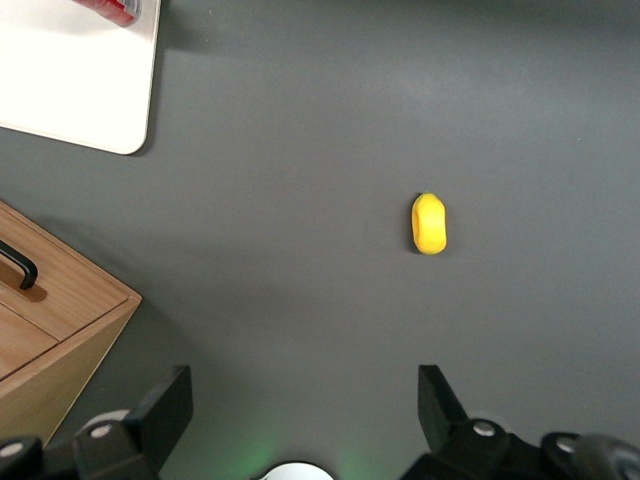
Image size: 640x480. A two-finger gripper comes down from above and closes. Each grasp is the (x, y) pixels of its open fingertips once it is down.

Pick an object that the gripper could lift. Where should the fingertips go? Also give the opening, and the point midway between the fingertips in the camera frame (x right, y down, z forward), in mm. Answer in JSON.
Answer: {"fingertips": [[405, 223], [448, 221]], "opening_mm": 59, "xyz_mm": [143, -25, 537]}

